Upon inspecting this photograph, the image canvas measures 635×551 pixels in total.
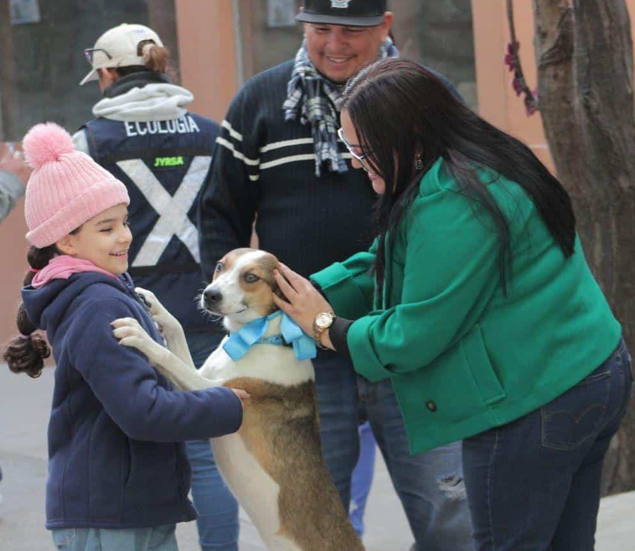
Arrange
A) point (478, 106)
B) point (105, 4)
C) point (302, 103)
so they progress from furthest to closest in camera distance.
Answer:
1. point (105, 4)
2. point (478, 106)
3. point (302, 103)

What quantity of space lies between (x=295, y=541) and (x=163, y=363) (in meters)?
0.69

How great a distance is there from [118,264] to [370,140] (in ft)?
2.32

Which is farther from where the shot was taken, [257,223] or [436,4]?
[436,4]

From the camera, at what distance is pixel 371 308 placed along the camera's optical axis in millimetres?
3549

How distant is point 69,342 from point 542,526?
125 cm

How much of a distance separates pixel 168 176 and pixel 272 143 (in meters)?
0.81

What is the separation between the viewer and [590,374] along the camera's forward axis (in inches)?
119

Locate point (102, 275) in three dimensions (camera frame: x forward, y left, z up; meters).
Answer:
(3.02, 0.53, 0.00)

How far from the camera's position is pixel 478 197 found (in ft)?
9.50

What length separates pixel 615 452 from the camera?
236 inches

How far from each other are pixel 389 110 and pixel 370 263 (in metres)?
0.65

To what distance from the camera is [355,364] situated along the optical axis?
311 centimetres

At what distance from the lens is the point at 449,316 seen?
290cm

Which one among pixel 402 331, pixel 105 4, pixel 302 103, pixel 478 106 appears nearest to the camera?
pixel 402 331

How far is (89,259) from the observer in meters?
3.07

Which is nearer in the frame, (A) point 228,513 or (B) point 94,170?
(B) point 94,170

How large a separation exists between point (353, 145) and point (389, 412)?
3.72 ft

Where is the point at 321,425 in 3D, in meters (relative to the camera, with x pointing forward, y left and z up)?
(3.93, -0.01, -0.48)

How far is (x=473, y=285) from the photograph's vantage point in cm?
289

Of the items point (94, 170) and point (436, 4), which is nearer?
point (94, 170)

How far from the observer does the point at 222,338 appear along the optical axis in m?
4.63

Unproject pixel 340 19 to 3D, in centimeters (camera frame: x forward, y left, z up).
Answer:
(392, -7, 82)
